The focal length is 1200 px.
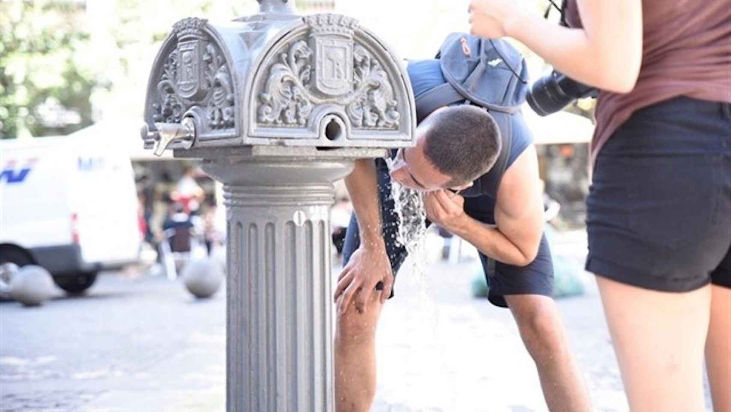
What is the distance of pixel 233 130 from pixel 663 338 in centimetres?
113

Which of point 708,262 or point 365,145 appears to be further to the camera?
point 365,145

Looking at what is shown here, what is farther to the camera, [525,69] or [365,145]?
[525,69]

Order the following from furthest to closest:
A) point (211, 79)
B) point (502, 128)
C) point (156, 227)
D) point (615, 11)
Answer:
point (156, 227)
point (502, 128)
point (211, 79)
point (615, 11)

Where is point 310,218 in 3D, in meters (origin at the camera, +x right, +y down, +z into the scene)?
(-0.14, 0.03, 3.09)

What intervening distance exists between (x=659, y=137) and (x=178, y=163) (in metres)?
29.5

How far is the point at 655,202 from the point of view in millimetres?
2230

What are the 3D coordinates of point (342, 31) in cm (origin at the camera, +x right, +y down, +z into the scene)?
(-6, -42, 292)

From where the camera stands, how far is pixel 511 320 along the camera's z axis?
32.5 feet

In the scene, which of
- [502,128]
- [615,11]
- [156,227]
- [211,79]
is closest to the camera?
[615,11]

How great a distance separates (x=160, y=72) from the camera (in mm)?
3277

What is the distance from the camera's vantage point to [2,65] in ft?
72.6

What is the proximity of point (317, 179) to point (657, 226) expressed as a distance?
111cm

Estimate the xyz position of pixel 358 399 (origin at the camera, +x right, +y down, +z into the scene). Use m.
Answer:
(-0.03, 0.66, 4.10)

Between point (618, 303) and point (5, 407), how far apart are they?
4.48 metres

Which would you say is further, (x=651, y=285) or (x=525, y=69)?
(x=525, y=69)

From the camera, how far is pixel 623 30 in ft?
7.21

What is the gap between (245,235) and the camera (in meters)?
3.09

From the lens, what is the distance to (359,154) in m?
3.05

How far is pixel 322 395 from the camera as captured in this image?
3.15 metres

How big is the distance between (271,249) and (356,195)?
903 mm

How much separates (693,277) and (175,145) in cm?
146

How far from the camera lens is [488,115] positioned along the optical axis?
3.47 m
